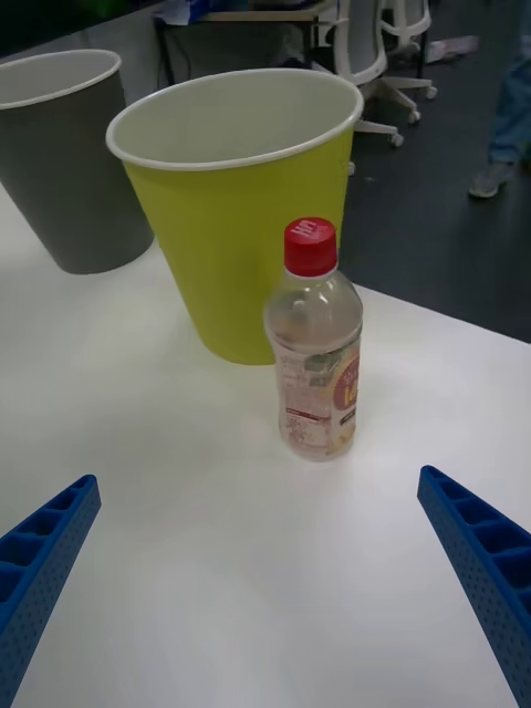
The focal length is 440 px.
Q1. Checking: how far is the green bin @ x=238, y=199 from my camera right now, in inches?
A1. 12.0 in.

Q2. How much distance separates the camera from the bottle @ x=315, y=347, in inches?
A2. 10.9 in.

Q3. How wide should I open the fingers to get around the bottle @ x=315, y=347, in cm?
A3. 6.1 cm.

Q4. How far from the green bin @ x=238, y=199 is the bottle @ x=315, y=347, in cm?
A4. 12.0 cm.

